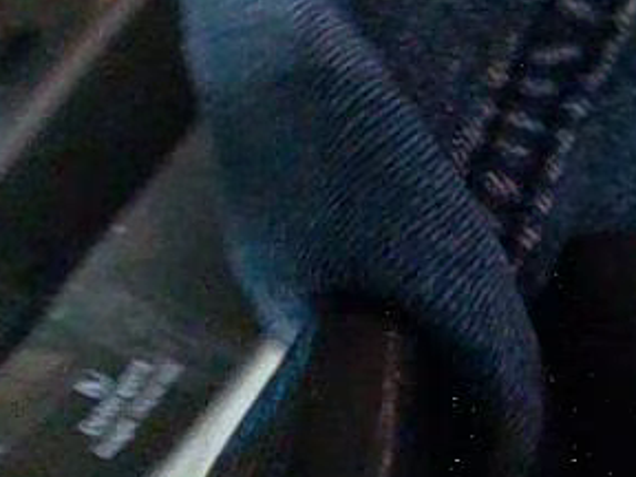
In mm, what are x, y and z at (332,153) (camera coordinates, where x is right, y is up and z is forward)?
(1, 8, 84)

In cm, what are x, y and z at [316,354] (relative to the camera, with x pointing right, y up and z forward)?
(0.0, -1.0, 7.6)

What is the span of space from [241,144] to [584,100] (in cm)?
3.5

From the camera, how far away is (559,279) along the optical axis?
0.09 meters

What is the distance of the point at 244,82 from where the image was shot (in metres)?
0.09

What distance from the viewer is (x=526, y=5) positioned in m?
0.09

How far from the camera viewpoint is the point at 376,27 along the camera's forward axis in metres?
0.09

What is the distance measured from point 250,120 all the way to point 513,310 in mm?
33

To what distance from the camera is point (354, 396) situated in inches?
2.72

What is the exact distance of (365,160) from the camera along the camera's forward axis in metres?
0.08

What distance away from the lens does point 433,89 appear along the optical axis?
8.7 centimetres

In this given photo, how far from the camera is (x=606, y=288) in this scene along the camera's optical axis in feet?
0.26

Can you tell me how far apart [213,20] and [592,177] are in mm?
43

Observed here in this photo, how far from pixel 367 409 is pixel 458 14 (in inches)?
1.63

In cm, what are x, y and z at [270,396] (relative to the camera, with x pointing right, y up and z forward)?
(-0.4, -1.3, 7.6)

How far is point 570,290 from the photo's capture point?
8.4 cm
